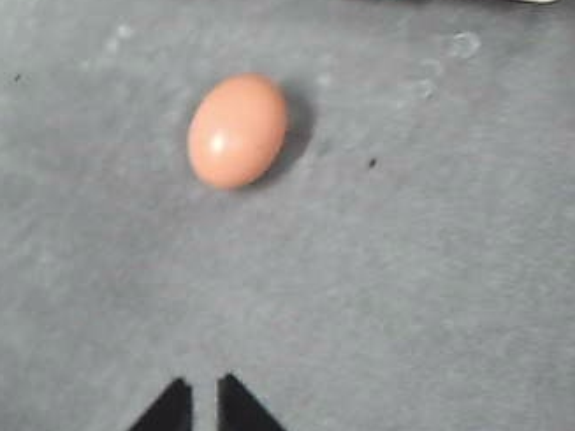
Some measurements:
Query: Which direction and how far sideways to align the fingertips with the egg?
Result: 0.7 in to the right.
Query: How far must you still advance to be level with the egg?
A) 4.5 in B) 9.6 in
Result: B
